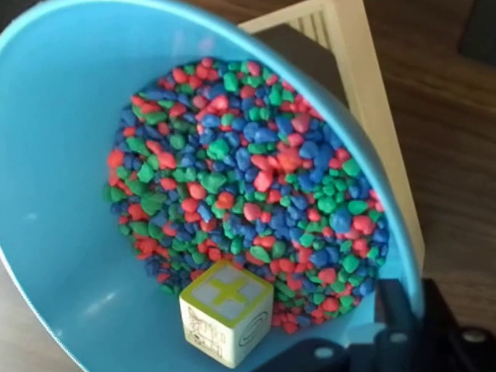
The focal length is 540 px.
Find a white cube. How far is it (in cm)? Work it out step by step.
Location: (226, 316)
Edges: (199, 349), (250, 273)
Span in pixels = sqrt((250 - 199)^2 + (349 - 273)^2) = 92 px
True span: about 3.9 cm
Distance = focal length * true span / span in pixels = 540 * 3.9 / 92 = 22.9 cm
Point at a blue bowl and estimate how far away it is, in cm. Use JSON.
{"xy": [52, 162], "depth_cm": 21.0}
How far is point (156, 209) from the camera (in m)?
0.232
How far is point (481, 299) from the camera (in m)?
0.293
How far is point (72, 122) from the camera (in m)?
0.205
